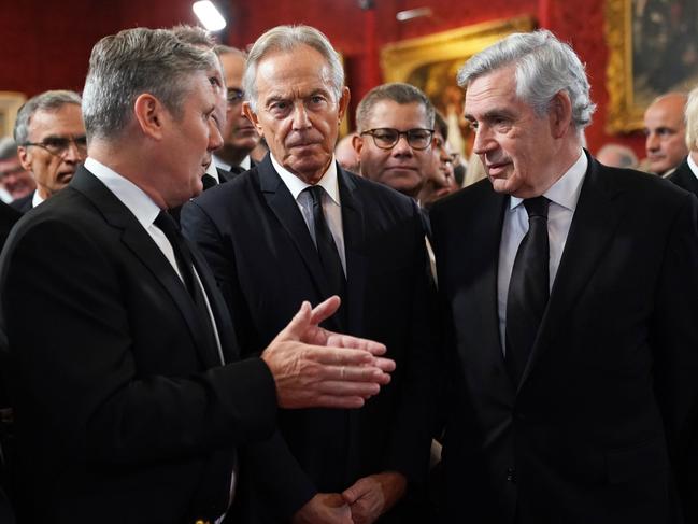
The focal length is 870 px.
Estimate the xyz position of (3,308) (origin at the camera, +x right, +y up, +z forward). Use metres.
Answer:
(-0.69, -0.09, 1.76)

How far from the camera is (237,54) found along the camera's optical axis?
380cm

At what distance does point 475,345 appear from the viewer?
95.2 inches

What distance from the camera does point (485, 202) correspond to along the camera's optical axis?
2.57 m

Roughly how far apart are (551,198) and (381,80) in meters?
6.99

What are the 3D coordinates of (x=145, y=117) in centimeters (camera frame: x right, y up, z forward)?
(-46, 32, 196)

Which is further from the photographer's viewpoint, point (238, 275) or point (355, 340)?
point (238, 275)

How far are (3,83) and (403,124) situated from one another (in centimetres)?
933

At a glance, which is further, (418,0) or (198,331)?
(418,0)

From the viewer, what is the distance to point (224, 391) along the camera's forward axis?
72.3 inches

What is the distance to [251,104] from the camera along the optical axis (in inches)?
106

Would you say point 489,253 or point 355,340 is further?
point 489,253

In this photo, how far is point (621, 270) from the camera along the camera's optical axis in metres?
2.30

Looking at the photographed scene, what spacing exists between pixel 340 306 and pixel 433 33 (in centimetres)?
676

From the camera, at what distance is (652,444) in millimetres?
2324

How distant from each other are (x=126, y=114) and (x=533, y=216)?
3.72 ft

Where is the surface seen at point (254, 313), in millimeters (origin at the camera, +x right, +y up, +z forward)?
(-260, -142, 2402)

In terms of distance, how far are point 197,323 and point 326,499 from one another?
2.36 feet

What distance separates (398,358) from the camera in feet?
8.37

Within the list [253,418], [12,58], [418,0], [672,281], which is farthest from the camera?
[12,58]

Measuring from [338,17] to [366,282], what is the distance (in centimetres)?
760

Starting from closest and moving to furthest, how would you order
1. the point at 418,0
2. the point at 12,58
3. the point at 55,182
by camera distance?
the point at 55,182, the point at 418,0, the point at 12,58

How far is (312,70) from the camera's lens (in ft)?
8.41
